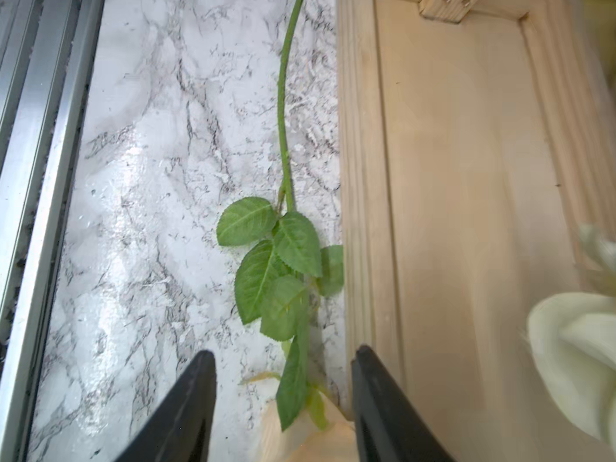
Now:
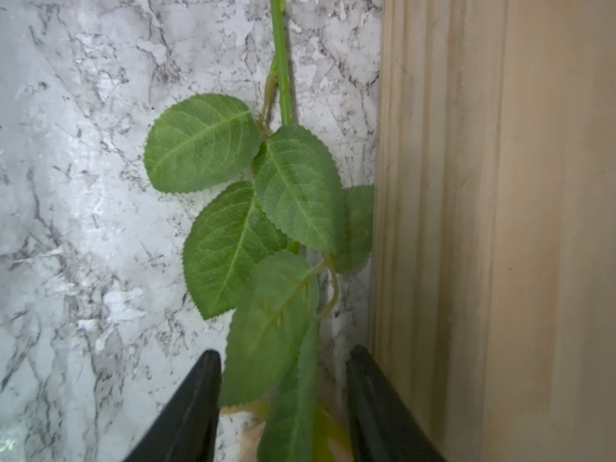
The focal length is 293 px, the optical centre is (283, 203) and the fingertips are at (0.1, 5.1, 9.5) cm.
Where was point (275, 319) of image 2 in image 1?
[285, 308]
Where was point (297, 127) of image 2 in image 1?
[295, 212]
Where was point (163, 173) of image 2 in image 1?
[226, 235]
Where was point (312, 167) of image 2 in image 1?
[303, 232]
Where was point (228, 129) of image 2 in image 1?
[260, 213]
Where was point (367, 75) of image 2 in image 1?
[333, 185]
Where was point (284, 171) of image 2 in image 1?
[289, 234]
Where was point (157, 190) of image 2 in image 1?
[221, 246]
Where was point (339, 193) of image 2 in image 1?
[319, 246]
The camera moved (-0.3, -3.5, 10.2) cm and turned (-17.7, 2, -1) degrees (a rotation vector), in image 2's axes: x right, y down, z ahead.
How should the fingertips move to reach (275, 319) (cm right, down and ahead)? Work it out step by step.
Match in image 1: (285, 308)
Lens distortion: small
Corrected for the turn = (285, 308) rotated by (17.7, -2, 1) degrees = (274, 213)
Parallax in y = 213 - 319 = -106 px
Pixels from centre = 213 - 203 = 10 px
Depth = (focal length × move down - pixels from centre × move ahead) / parallax = (293 × (-3.5) - 10 × 10.2) / (-106) = (-1025.5 - 102) / (-106) = -1127.5 / (-106) = 10.6 cm
Right of the camera ≈ -0.3 cm
Down from the camera ≈ 4.0 cm
Offset = (right, down, depth) - fingertips = (-0.3, 4.0, 10.6) - (0.1, 5.1, 9.5) = (-0.4, -1.1, 1.1) cm
Would closing now pinch that exact spot? no
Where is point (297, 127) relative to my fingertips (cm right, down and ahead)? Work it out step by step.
Match in image 1: (295, 212)
Lens distortion: small, but non-square pixels can throw off triangulation
Estimated depth ≈ 12.1 cm
Right of the camera ≈ 0.6 cm
Down from the camera ≈ -2.9 cm
Offset = (right, down, depth) - fingertips = (0.6, -2.9, 12.1) - (0.1, 5.1, 9.5) = (0.5, -8.0, 2.6) cm
Would closing now pinch that exact spot? no
